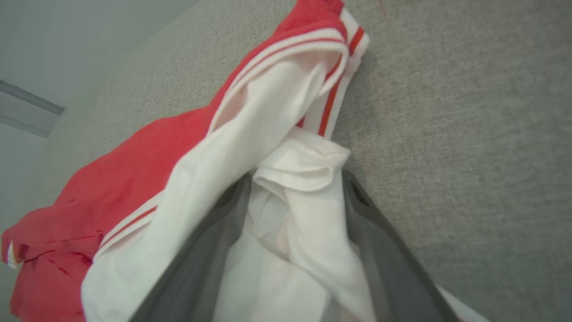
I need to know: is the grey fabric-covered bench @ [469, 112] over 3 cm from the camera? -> yes
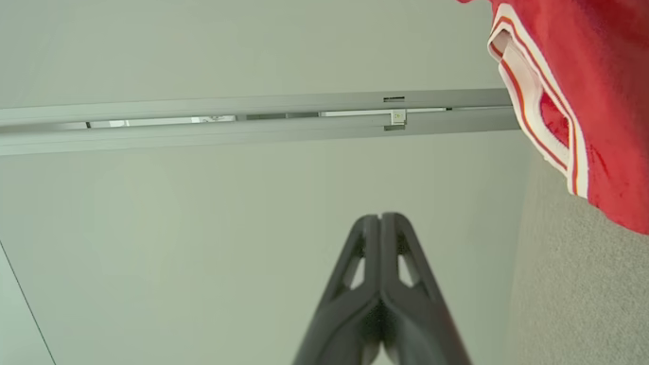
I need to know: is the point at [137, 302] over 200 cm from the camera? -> no
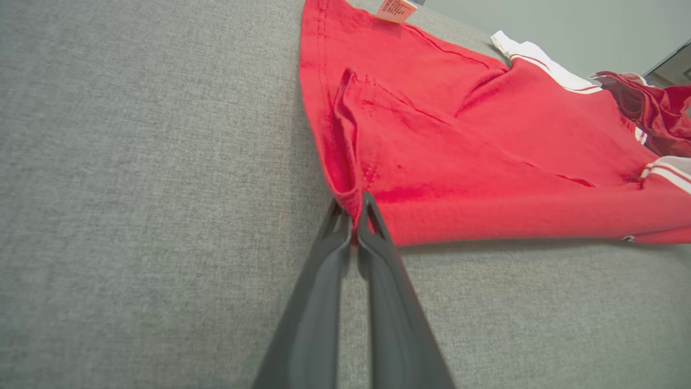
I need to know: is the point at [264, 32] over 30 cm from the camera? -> no
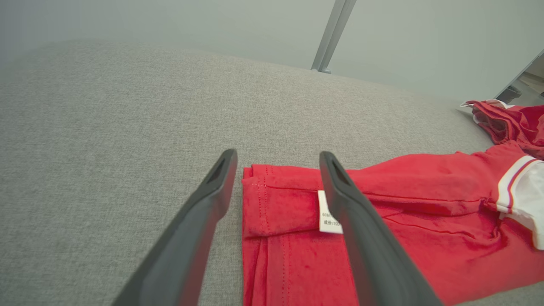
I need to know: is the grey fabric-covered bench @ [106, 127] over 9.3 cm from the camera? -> yes
